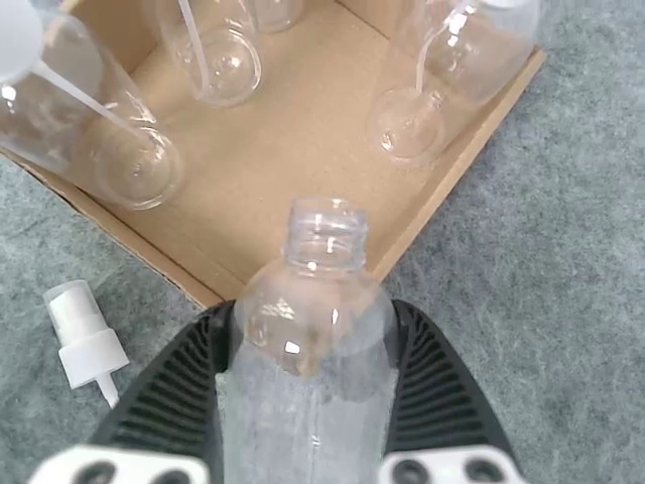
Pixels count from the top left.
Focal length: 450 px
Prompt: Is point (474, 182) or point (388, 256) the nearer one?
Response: point (388, 256)

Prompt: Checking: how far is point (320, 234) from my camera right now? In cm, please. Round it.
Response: approximately 12 cm

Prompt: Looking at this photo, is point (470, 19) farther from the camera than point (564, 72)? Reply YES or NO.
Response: NO

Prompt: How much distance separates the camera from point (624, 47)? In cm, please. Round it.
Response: approximately 24 cm

